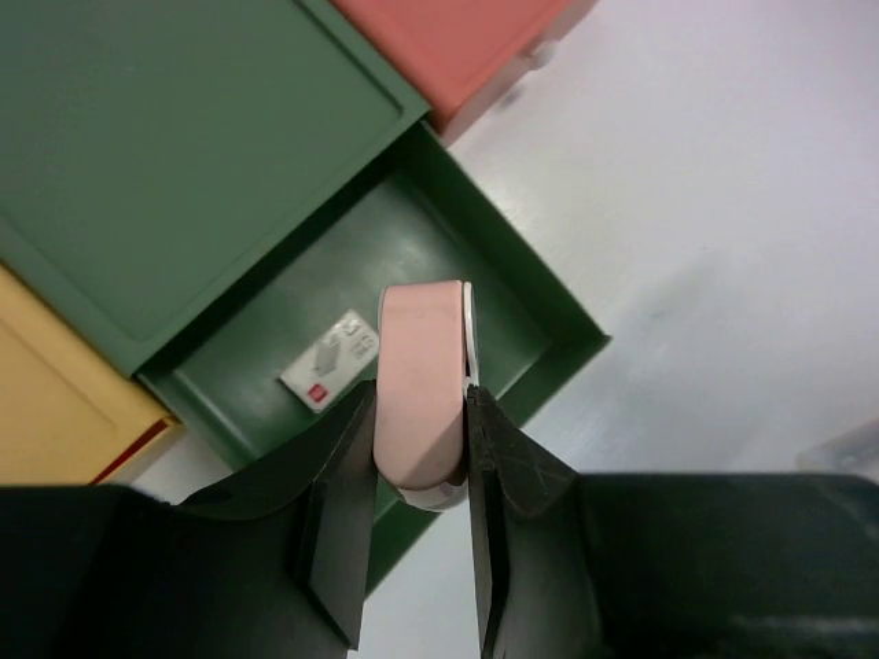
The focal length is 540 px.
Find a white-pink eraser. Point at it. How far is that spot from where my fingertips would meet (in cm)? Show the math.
Where the fingertips would meet: pixel (420, 397), depth ≈ 14.9 cm
White-pink eraser: pixel (422, 342), depth ≈ 14.0 cm
Ahead = object depth - fingertip depth = 14.0 - 14.9 = -0.9 cm
Right of the fingertips ≈ 0.1 cm
Down from the fingertips ≈ -1.5 cm
Straight-line distance = √(ahead² + right² + down²) = √((-0.9)² + 0.1² + (-1.5)²) = 1.8 cm
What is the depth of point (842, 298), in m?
0.407
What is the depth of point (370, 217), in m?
0.324
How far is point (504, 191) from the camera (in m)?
0.350
